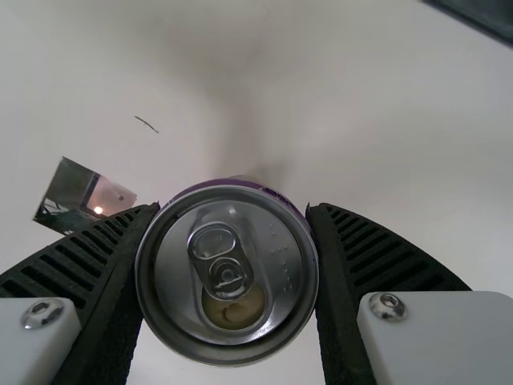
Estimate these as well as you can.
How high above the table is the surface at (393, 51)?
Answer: It's 0.0 cm up.
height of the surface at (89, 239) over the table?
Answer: It's 16.7 cm up.
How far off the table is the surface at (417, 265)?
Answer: It's 17.9 cm up.
